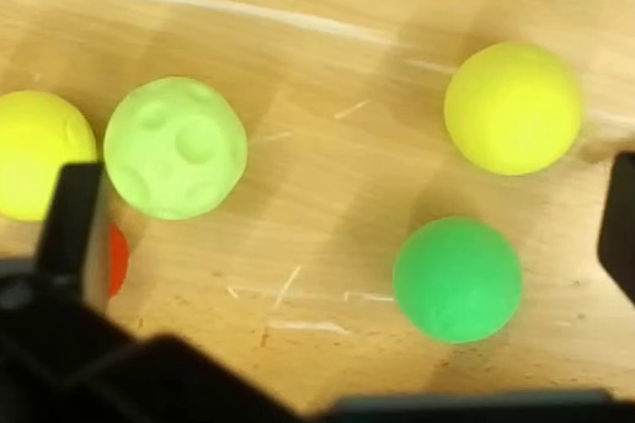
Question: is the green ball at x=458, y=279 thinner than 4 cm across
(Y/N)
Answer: N

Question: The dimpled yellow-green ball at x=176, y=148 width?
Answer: about 6.4 cm

